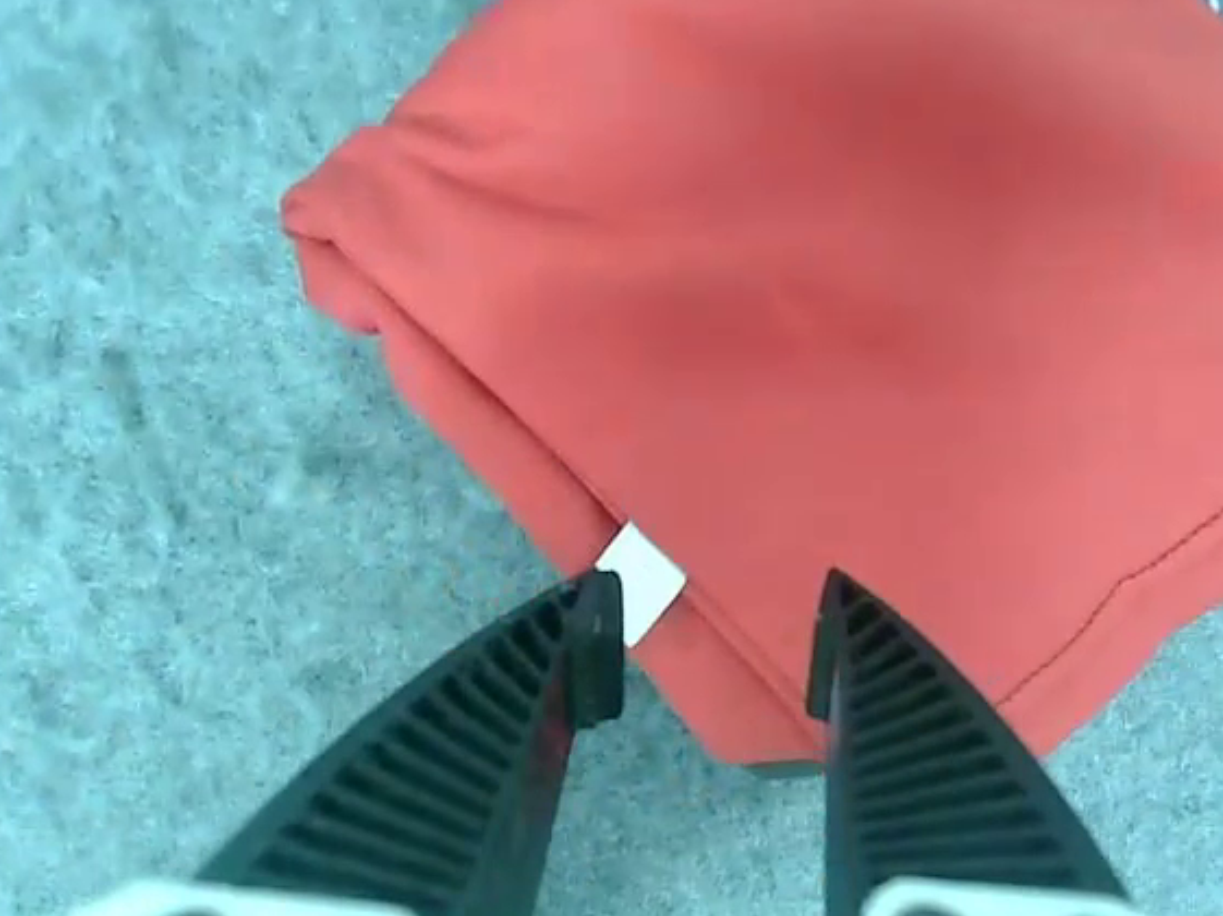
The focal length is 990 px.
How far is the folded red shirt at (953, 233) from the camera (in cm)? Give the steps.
Actual size ≈ 14.1 cm
Edges: (568, 574), (1208, 8)
Size in pixels = √((1208 − 568)² + (574 − 8)²) = 854 px
Distance from the camera = focal length × actual size / size in pixels = 990 × 14.1 / 854 = 16.3 cm
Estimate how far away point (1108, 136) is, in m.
0.159
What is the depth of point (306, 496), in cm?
22.4
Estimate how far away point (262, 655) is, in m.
0.231
